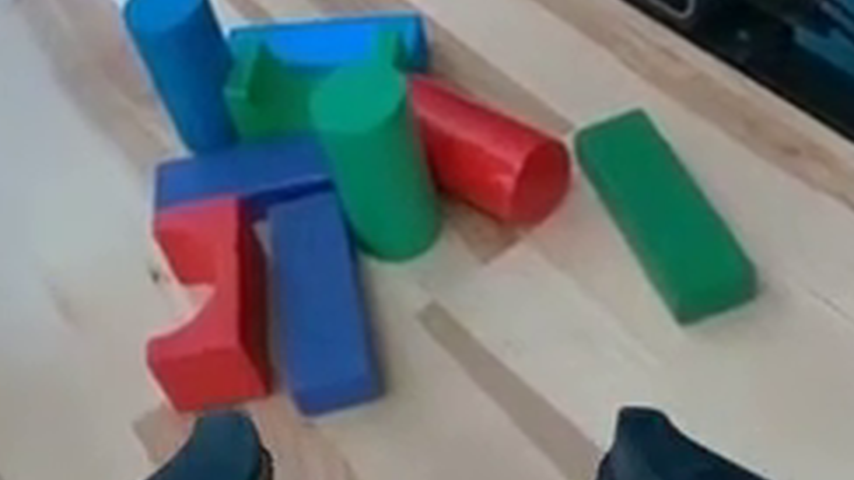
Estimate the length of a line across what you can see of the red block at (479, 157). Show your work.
True size ≈ 2.9 cm
Endpoints: (460, 197), (501, 112)
Apparent size = sqrt((501 - 460)^2 + (197 - 112)^2) = 94 px
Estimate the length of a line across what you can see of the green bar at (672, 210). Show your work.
True size ≈ 2.6 cm
Endpoints: (628, 239), (702, 192)
Apparent size = sqrt((702 - 628)^2 + (239 - 192)^2) = 88 px
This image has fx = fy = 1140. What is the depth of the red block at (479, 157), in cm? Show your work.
Distance = focal length * true size / apparent size = 1140 * 2.9 / 94 = 35.2 cm
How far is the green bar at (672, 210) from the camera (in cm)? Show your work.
Distance = focal length * true size / apparent size = 1140 * 2.6 / 88 = 33.7 cm
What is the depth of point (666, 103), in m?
0.379
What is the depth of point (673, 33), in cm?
40.0
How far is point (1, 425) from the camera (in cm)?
36.4
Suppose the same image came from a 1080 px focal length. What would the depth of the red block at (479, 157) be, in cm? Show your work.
Distance = focal length * true size / apparent size = 1080 * 2.9 / 94 = 33.3 cm
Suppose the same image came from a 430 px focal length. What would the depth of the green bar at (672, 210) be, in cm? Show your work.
Distance = focal length * true size / apparent size = 430 * 2.6 / 88 = 12.7 cm
